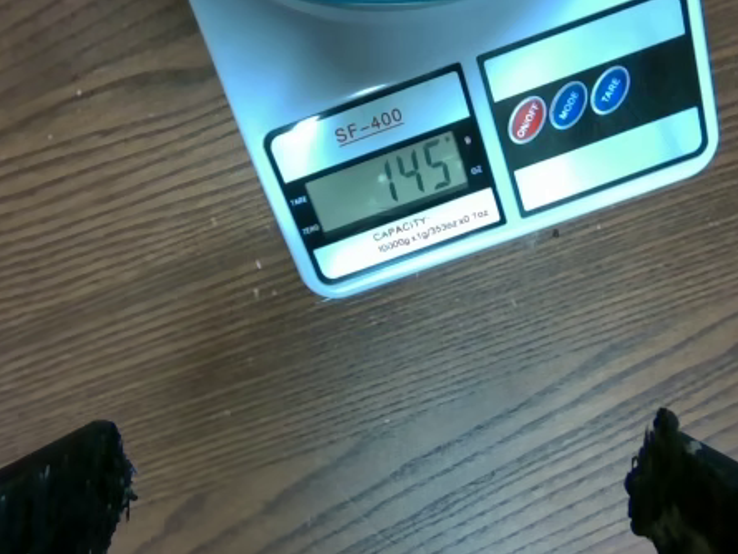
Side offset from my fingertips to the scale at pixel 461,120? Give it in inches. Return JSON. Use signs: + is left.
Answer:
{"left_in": -0.9}
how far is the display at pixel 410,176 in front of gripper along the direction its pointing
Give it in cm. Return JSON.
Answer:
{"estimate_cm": 10.5}
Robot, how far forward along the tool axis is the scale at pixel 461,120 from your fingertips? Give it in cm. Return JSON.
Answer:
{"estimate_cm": 10.9}
